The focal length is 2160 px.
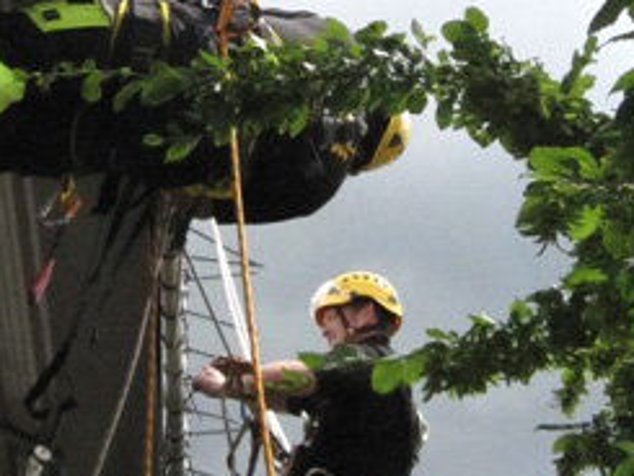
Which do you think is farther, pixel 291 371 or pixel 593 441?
pixel 291 371

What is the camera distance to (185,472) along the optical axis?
8955 millimetres

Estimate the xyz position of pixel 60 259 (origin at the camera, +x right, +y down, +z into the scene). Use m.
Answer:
(-0.91, 0.08, 7.61)

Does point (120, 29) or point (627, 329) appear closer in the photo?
point (627, 329)

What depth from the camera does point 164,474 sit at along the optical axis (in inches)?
348

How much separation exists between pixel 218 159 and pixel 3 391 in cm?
356

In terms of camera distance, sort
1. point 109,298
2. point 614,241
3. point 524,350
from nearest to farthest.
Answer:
point 614,241 < point 524,350 < point 109,298

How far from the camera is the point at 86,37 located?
20.3 feet

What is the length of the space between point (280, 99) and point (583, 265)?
4.18 ft

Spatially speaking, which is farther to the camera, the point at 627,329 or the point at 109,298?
the point at 109,298

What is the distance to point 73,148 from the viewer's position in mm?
6169

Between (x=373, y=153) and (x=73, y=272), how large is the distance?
1200 mm

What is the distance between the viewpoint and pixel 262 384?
6.41 meters

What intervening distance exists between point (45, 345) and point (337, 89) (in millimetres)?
5503

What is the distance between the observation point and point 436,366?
377cm

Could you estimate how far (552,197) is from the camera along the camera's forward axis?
131 inches

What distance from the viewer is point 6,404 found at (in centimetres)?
993

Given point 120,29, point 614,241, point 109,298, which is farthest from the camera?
point 109,298

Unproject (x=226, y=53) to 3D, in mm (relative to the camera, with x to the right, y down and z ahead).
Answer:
(-253, -516, 6033)

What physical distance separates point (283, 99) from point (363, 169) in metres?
2.83

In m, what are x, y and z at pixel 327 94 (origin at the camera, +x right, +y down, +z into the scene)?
(0.02, -0.29, 4.36)

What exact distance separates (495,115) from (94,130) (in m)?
2.68

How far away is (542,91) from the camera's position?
371cm
